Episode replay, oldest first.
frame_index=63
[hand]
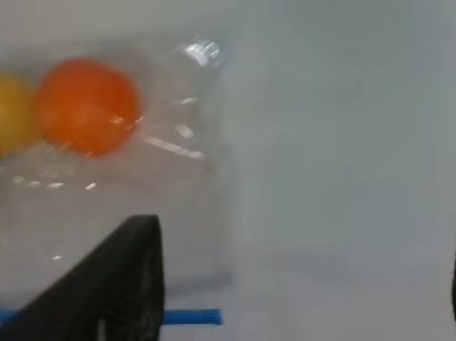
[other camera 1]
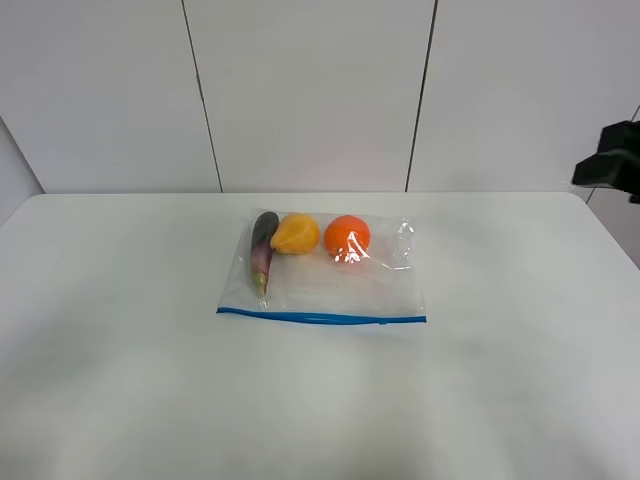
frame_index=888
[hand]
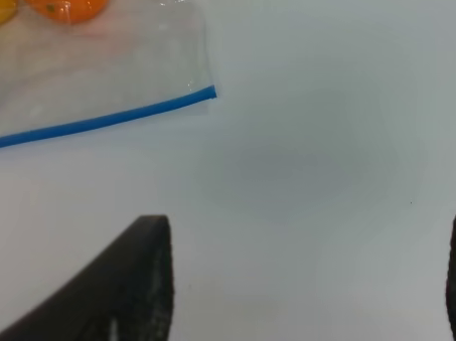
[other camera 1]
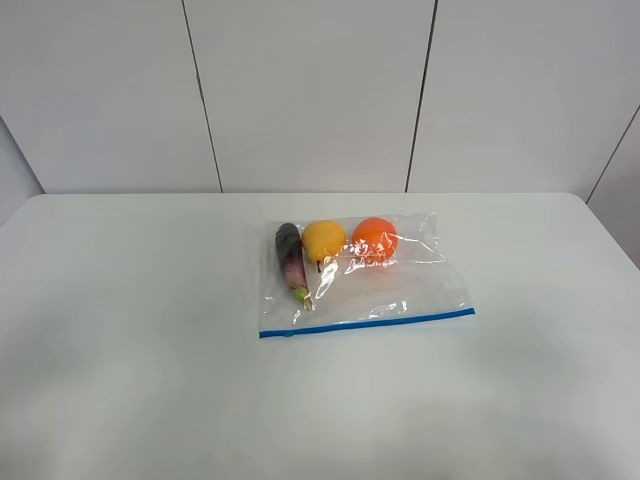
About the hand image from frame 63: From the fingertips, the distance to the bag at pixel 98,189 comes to 37.8cm.
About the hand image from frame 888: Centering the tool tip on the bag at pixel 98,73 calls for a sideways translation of 14.5cm to the left.
